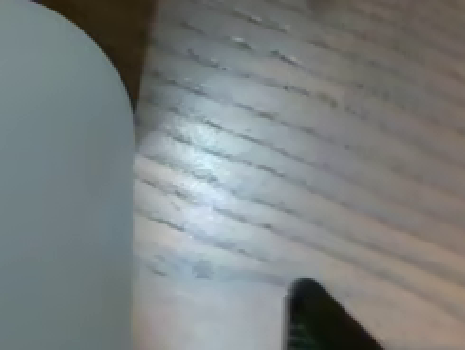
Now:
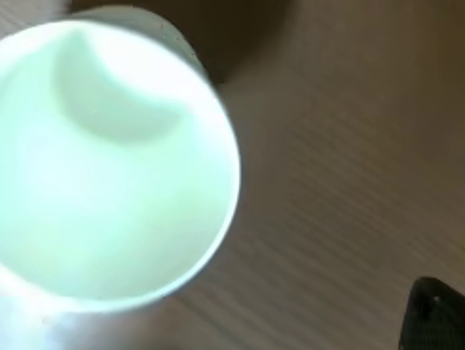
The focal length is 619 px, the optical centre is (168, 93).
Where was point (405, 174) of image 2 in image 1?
out of view
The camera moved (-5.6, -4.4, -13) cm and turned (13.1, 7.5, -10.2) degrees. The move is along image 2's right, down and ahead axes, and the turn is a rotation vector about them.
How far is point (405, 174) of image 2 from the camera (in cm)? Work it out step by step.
Same point in image 1: out of view, so can't triangulate
Estimated depth ≈ 24.0 cm
